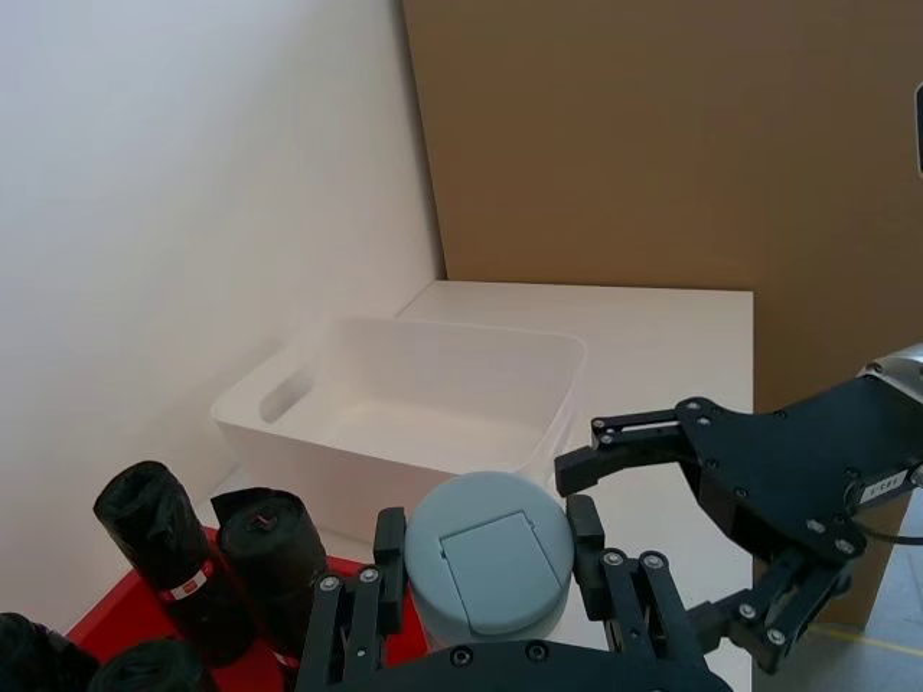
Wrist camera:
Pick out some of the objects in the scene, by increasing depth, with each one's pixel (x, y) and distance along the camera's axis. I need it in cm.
- black trash bag roll: [268, 538], 28.8 cm
- black trash bag roll: [147, 512], 32.5 cm
- red plastic bin: [130, 614], 38.8 cm
- white plastic bin: [367, 420], 63.1 cm
- brown cardboard panel: [769, 149], 68.9 cm
- brown cardboard panel: [868, 575], 95.1 cm

